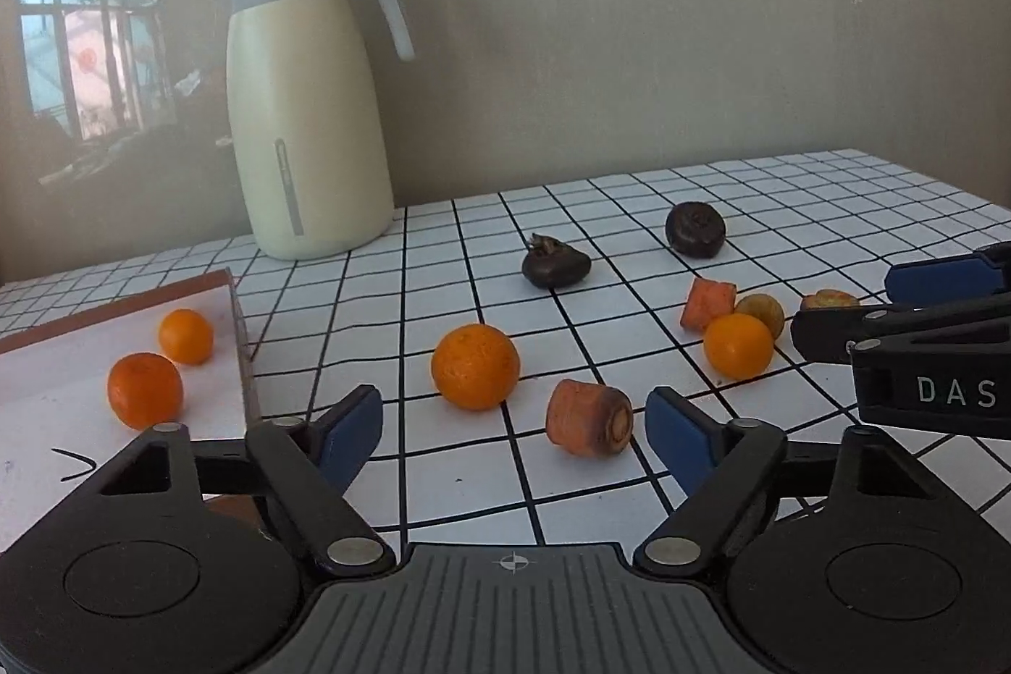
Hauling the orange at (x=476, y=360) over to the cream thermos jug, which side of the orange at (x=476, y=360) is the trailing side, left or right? right
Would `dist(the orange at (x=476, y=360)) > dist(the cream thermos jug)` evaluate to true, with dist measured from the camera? no
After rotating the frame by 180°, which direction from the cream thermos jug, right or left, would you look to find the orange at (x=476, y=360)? left
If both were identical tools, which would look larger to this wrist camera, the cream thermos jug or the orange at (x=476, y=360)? the orange
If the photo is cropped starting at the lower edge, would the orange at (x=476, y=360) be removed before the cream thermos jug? yes
